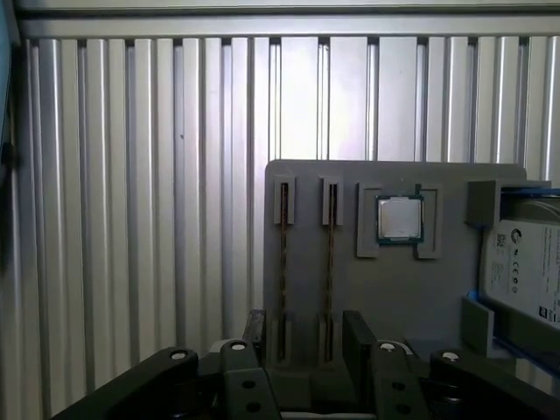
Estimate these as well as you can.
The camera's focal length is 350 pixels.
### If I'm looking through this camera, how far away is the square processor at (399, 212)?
The distance from the camera to the square processor at (399, 212) is 261 mm.

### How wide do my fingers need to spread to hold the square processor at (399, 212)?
The estimated width of the square processor at (399, 212) is 35 mm.

